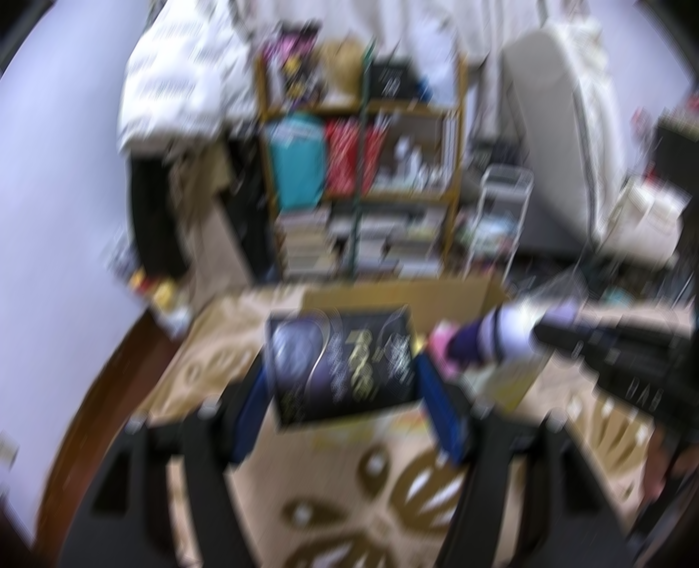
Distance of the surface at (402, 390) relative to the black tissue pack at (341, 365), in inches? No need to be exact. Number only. 1
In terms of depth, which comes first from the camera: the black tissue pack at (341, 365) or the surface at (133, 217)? black tissue pack at (341, 365)
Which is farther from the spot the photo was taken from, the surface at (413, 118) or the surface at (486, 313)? surface at (413, 118)
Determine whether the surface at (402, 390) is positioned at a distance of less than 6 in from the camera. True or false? True
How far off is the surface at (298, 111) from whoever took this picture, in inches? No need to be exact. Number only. 30
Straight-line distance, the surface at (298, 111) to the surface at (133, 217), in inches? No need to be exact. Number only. 26
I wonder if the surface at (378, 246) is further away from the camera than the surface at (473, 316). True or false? True
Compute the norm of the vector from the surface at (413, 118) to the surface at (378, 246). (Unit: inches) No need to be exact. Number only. 23
